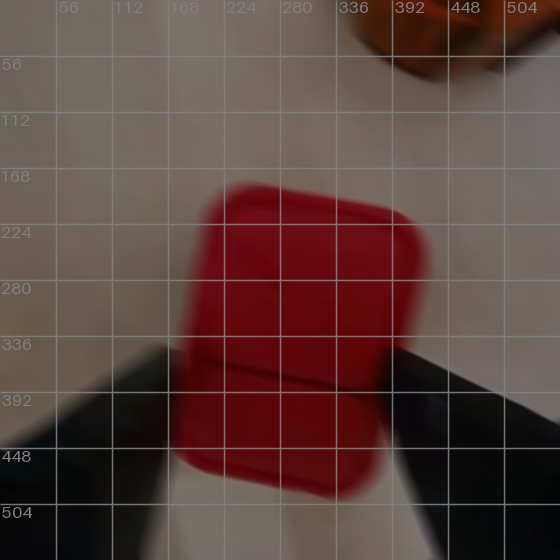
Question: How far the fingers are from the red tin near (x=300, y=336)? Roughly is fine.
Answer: About 1 centimeter.

